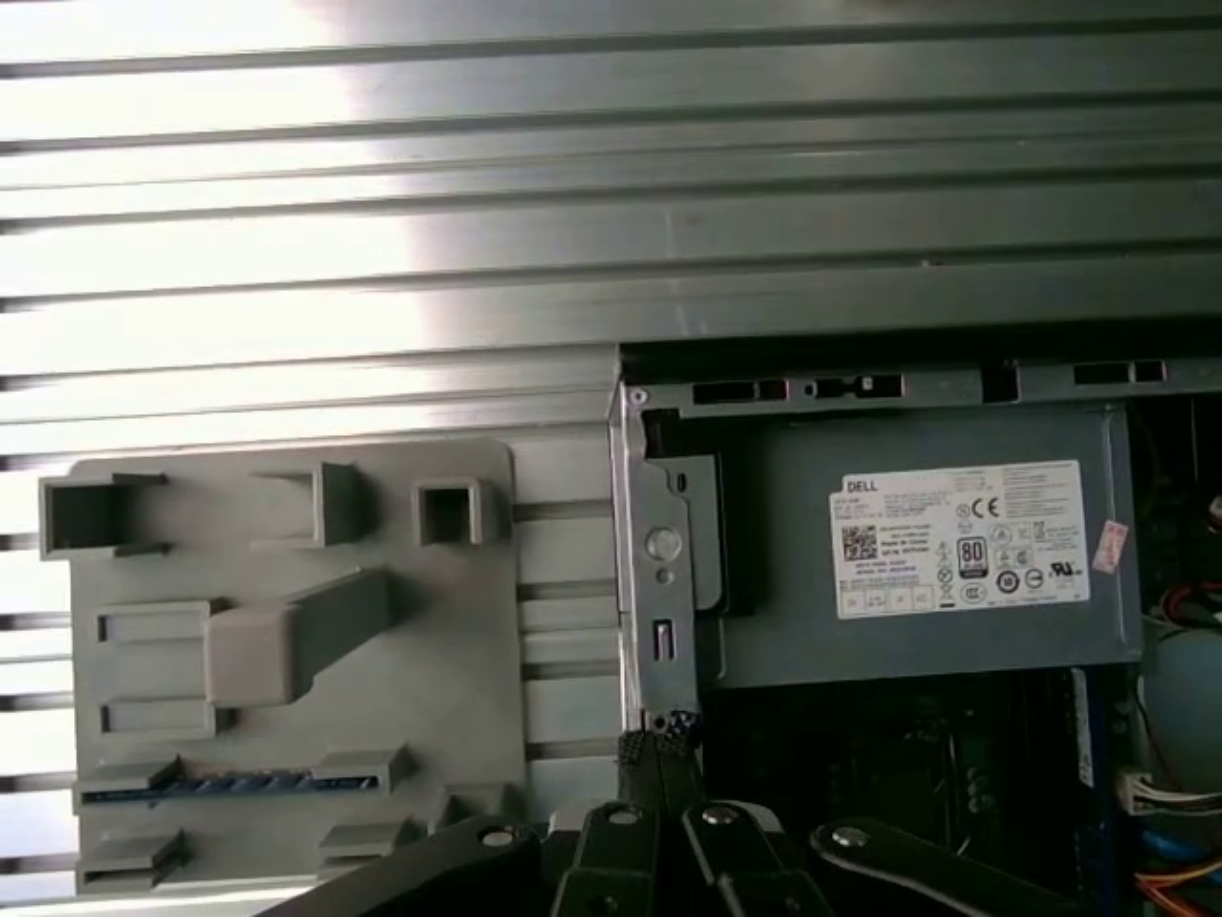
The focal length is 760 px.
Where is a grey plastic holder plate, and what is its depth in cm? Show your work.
Location: (430, 688)
Opposite edges: (75, 672), (518, 652)
Span in pixels = sqrt((518 - 75)**2 + (672 - 652)**2) = 443 px
Physical span ~ 21.7 cm
Distance = focal length * physical span / span in pixels = 760 * 21.7 / 443 = 37.2 cm
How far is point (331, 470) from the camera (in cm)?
34.8
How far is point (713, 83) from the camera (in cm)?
38.7
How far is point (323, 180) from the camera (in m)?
0.384
